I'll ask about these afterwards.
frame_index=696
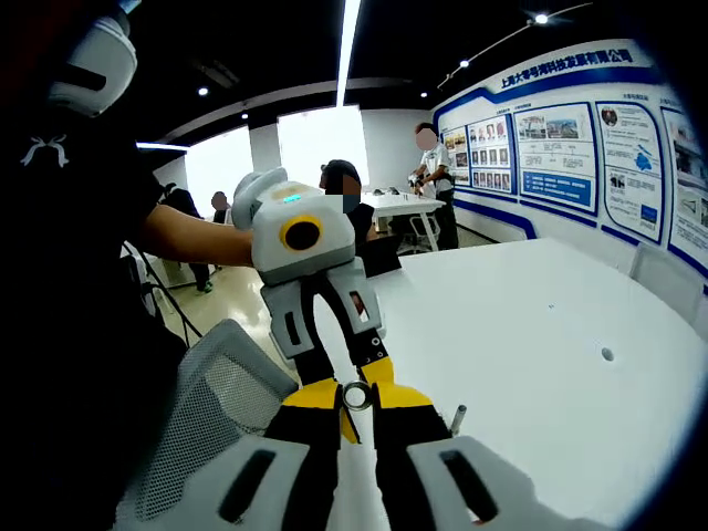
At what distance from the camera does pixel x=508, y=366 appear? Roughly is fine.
1 ft
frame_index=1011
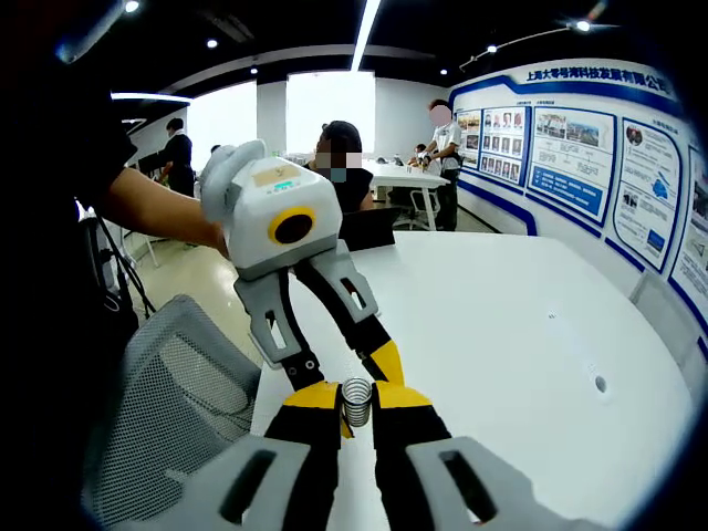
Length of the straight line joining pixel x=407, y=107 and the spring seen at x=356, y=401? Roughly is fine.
16 ft
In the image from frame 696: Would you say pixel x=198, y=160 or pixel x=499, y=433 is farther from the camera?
pixel x=198, y=160
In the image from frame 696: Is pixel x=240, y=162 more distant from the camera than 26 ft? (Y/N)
N
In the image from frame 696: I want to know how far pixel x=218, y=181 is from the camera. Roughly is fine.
13 ft
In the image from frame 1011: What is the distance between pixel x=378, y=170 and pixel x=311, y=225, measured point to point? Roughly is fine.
8 ft
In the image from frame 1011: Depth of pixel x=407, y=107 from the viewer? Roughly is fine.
12 ft
